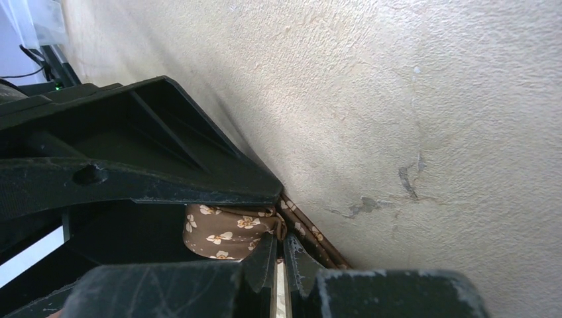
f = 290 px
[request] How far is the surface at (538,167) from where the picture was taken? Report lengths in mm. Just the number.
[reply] 69
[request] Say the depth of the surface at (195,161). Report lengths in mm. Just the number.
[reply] 125
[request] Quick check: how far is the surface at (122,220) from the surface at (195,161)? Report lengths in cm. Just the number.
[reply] 7
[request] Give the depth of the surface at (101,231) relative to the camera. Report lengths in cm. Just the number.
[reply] 15
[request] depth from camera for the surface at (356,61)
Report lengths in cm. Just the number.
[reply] 9
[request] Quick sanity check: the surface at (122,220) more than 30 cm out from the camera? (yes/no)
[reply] No.
